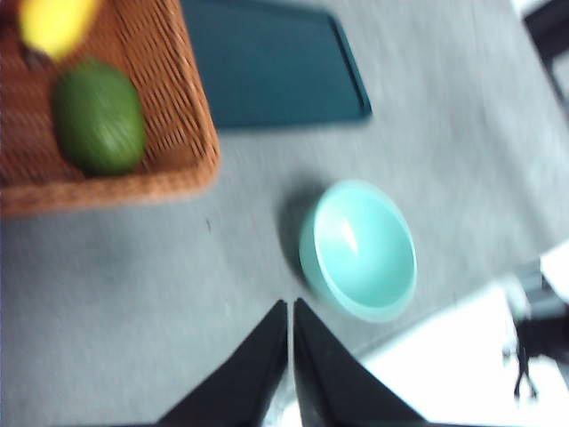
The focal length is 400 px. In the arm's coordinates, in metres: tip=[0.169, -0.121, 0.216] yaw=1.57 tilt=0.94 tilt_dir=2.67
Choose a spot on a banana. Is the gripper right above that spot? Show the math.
Banana: pixel (55, 23)
Where the gripper would land: (141, 366)
Offset right in the picture ≈ -0.101 m
Offset up in the picture ≈ 0.209 m
Picture right, in the arm's axes = (cos(yaw), sin(yaw)) = (cos(1.57), sin(1.57)) = (0.001, 1.000)
Picture up, in the arm's axes = (-sin(yaw), cos(yaw)) = (-1.000, 0.001)
Move = offset right × picture right + offset up × picture up = -0.101 × (0.001, 1.000) + 0.209 × (-1.000, 0.001) = (-0.209, -0.101) m
Target = tip + move = (0.169, -0.121) + (-0.209, -0.101) = (-0.040, -0.222) m
Distance to move = √((-0.209)² + (-0.101)²) = 0.232 m
Lined up (within 0.02 m)? 0.232 ≥ 0.02, so no
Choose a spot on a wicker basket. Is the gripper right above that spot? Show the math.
Wicker basket: pixel (173, 99)
Where the gripper would land: (141, 366)
Offset right in the picture ≈ -0.016 m (measured parallel to the ground, though from here the point appears right of the landing spot)
Offset up in the picture ≈ 0.185 m
Picture right, in the arm's axes = (cos(yaw), sin(yaw)) = (cos(1.57), sin(1.57)) = (0.001, 1.000)
Picture up, in the arm's axes = (-sin(yaw), cos(yaw)) = (-1.000, 0.001)
Move = offset right × picture right + offset up × picture up = -0.016 × (0.001, 1.000) + 0.185 × (-1.000, 0.001) = (-0.185, -0.016) m
Target = tip + move = (0.169, -0.121) + (-0.185, -0.016) = (-0.016, -0.137) m
Distance to move = √((-0.185)² + (-0.016)²) = 0.186 m
Lined up (within 0.02 m)? 0.186 ≥ 0.02, so no
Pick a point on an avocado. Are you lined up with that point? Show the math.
Avocado: pixel (98, 116)
Where the gripper would land: (141, 366)
Offset right in the picture ≈ -0.062 m
Offset up in the picture ≈ 0.144 m
Picture right, in the arm's axes = (cos(yaw), sin(yaw)) = (cos(1.57), sin(1.57)) = (0.001, 1.000)
Picture up, in the arm's axes = (-sin(yaw), cos(yaw)) = (-1.000, 0.001)
Move = offset right × picture right + offset up × picture up = -0.062 × (0.001, 1.000) + 0.144 × (-1.000, 0.001) = (-0.144, -0.062) m
Target = tip + move = (0.169, -0.121) + (-0.144, -0.062) = (0.025, -0.183) m
Distance to move = √((-0.144)² + (-0.062)²) = 0.157 m
Lined up (within 0.02 m)? 0.157 ≥ 0.02, so no
